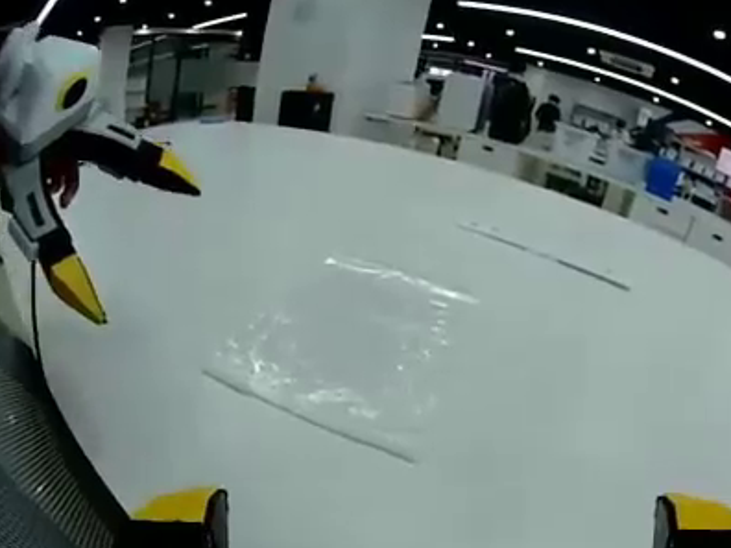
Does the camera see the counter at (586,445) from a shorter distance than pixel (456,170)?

Yes.

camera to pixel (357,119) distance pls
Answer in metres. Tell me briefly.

Close to 2.69 meters.

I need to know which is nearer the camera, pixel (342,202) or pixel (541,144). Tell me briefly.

Going with pixel (342,202).

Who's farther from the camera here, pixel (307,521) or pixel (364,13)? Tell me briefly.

The farther one is pixel (364,13).

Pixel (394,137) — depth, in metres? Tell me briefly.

Around 2.80 meters.

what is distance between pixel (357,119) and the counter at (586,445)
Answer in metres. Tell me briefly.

Best guess: 2.77 meters.

